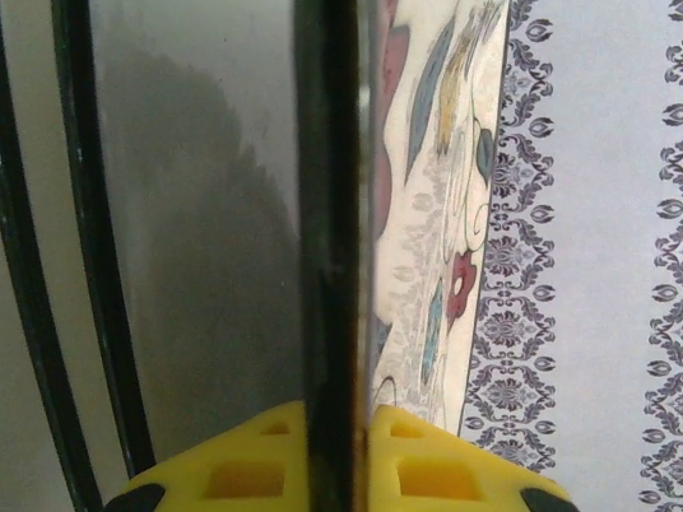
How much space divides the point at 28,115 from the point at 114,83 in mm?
23

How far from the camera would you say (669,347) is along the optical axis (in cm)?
35.2

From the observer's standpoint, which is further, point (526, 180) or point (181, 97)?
point (526, 180)

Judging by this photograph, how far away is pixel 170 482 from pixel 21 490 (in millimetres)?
47

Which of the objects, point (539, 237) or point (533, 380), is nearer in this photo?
point (539, 237)

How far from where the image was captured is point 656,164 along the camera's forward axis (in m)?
0.314

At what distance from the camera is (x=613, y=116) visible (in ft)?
1.023

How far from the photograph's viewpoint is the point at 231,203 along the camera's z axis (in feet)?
0.516

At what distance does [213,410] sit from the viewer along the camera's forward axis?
147 millimetres

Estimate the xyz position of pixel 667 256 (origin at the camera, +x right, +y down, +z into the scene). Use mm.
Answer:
(216, 0, 332)

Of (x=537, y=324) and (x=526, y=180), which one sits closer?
(x=526, y=180)

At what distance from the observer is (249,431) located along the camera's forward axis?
81 mm

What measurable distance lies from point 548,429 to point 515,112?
25.2cm

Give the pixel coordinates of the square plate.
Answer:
[430, 195]

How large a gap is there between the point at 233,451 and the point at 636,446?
414mm

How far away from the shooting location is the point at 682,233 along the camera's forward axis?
32.4 centimetres

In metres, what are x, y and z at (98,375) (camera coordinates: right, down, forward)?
(-0.053, 0.026, 0.108)

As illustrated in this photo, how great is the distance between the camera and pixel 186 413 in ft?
0.445
